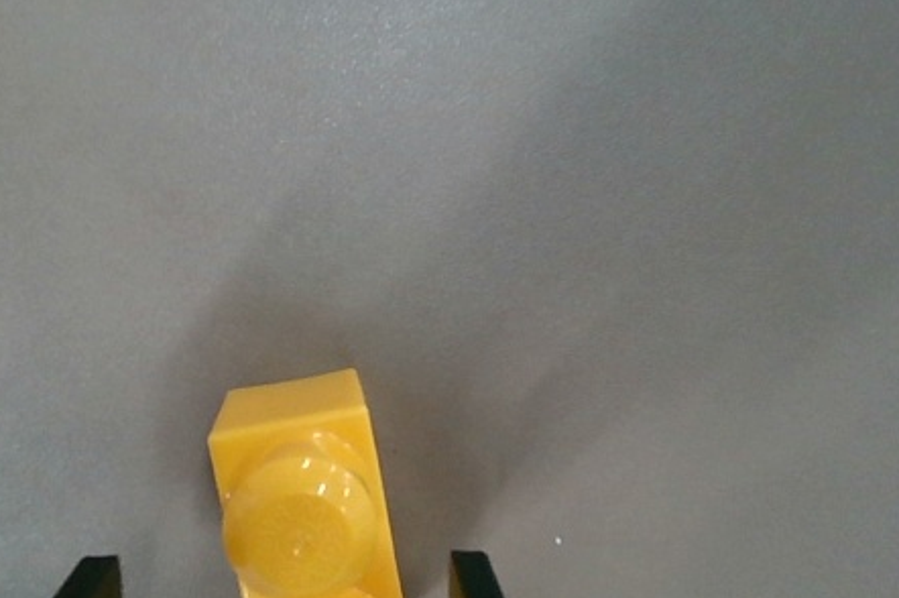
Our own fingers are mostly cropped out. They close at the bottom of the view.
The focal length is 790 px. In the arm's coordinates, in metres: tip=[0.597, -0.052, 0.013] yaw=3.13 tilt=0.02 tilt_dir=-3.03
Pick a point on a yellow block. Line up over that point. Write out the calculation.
Yellow block: at (306, 588)
Where the gripper would land: (286, 587)
Gap right in the image ≈ 0.005 m
Gap up in the image ≈ 0.011 m
Image right, in the arm's axes = (cos(yaw), sin(yaw)) = (cos(3.13), sin(3.13)) = (-1.000, 0.012)
Image up, in the arm's axes = (-sin(yaw), cos(yaw)) = (-0.012, -1.000)
Move = gap right × image right + gap up × image up = 0.005 × (-1.000, 0.012) + 0.011 × (-0.012, -1.000) = (-0.005, -0.011) m
Target = tip + move = (0.597, -0.052) + (-0.005, -0.011) = (0.592, -0.063) m
Distance to move = √((-0.005)² + (-0.011)²) = 0.012 m
Lined up to begin with (within 0.02 m)? 0.012 < 0.02, so yes
